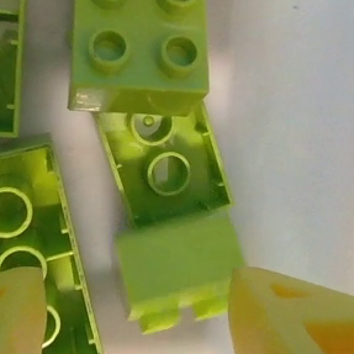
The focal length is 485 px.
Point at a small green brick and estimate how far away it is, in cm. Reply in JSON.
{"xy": [178, 278], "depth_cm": 12.4}
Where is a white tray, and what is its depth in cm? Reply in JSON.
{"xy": [326, 57], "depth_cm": 10.3}
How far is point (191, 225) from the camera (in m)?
0.13
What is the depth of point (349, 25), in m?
0.09
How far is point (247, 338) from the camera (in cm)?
8.1
